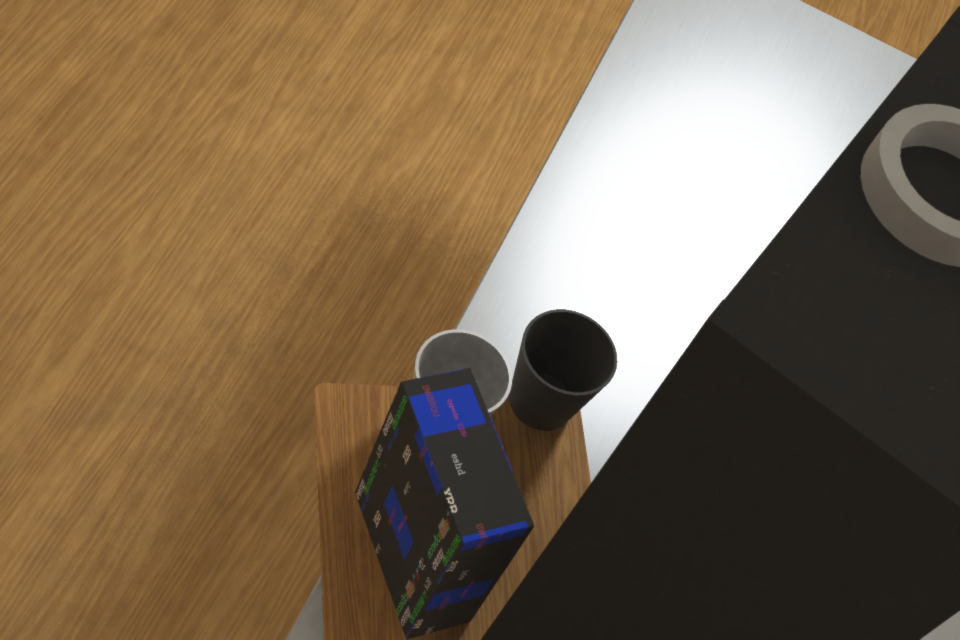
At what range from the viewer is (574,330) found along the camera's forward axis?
140.4 cm

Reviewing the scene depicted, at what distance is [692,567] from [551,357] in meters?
0.51

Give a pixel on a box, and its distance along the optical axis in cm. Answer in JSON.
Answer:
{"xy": [441, 502], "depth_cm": 113.8}

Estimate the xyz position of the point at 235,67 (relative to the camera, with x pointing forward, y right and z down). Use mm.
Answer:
(2496, -409, -422)

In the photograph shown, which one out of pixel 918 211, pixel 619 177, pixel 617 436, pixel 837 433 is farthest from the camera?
pixel 619 177

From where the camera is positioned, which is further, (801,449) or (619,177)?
(619,177)

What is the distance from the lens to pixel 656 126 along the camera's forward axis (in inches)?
66.02

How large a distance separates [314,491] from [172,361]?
0.28 m

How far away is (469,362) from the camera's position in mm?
1370

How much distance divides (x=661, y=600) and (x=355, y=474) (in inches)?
16.78

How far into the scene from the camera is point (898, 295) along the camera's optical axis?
2.754 feet

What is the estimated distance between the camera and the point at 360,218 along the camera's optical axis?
2394mm

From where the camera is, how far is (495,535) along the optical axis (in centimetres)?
112.3

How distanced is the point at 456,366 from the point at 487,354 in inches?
1.57

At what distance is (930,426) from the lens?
2.609 feet

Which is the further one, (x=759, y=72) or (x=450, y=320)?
(x=450, y=320)

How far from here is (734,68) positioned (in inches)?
69.26

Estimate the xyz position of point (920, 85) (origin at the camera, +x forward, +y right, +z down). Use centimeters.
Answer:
(93.9, 27.7, -14.7)
